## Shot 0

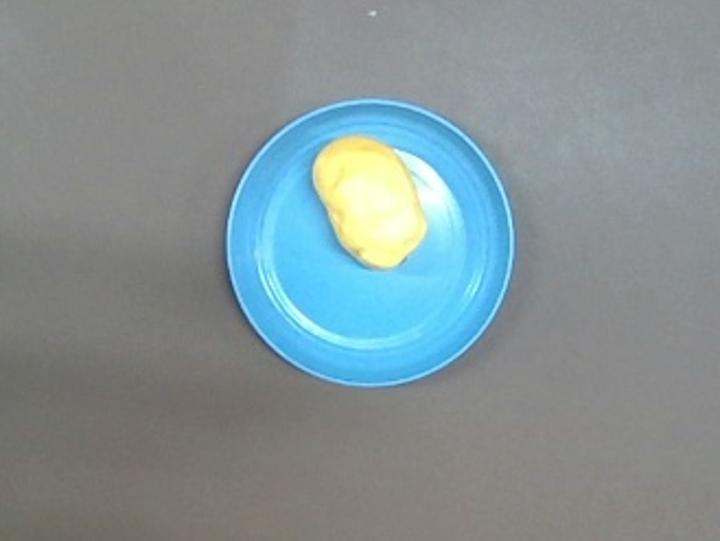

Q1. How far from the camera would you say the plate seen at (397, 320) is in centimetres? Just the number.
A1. 60.5

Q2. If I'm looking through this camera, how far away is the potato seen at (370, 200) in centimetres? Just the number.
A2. 55.1

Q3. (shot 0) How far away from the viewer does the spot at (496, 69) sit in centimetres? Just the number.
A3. 59.2

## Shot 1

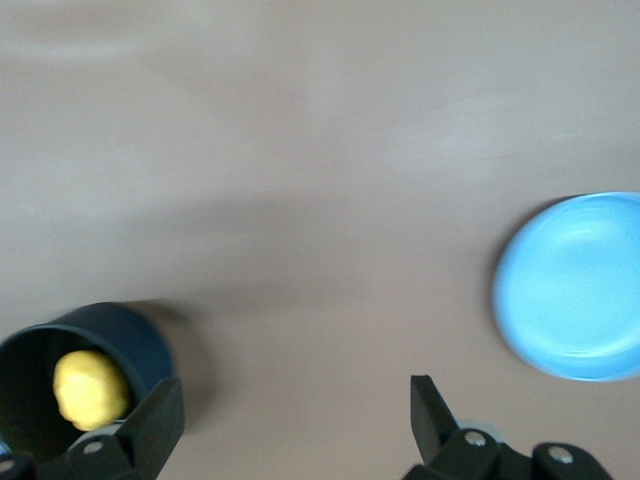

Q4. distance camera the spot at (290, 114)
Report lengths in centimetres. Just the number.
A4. 40.1

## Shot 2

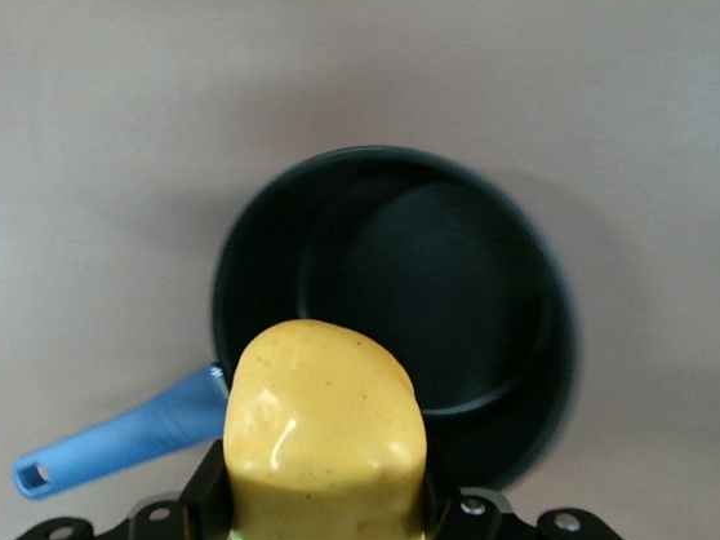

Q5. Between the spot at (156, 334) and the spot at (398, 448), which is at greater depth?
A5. spot at (156, 334)

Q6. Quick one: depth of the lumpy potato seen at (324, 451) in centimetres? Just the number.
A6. 12.5

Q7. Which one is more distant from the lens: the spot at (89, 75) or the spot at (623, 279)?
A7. spot at (89, 75)

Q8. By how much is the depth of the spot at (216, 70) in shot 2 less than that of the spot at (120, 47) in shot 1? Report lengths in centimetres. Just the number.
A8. 8.6

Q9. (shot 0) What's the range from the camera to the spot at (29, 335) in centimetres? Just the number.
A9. 62.1

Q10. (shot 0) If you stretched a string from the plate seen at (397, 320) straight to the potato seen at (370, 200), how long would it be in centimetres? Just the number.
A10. 9.9

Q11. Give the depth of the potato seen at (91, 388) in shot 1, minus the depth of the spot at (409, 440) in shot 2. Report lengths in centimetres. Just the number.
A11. 26.8

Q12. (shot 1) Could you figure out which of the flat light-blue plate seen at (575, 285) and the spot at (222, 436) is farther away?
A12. spot at (222, 436)

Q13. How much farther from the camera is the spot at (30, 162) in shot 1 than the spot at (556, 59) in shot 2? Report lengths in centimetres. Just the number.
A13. 17.6

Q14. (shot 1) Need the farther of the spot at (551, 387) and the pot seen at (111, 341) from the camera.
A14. spot at (551, 387)

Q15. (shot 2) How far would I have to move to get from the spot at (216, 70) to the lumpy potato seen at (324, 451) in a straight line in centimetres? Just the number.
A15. 26.9

